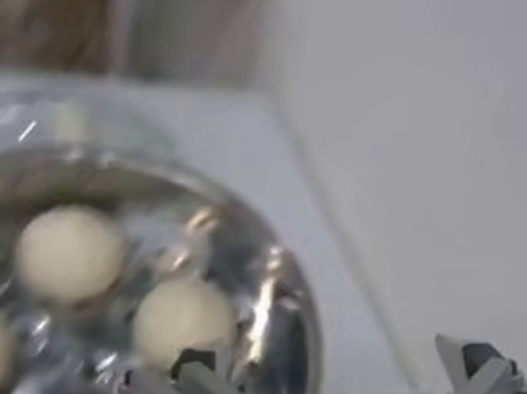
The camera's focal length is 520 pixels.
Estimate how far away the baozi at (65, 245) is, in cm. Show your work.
True size ≈ 7.2 cm
Endpoints: (49, 212), (91, 297)
Apparent size = √((91 - 49)² + (297 - 212)²) = 95 px
Depth = focal length · true size / apparent size = 520 · 7.2 / 95 = 39.4 cm
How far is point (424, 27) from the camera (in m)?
0.605
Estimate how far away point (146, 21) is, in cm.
153.6
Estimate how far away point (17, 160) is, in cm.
37.0
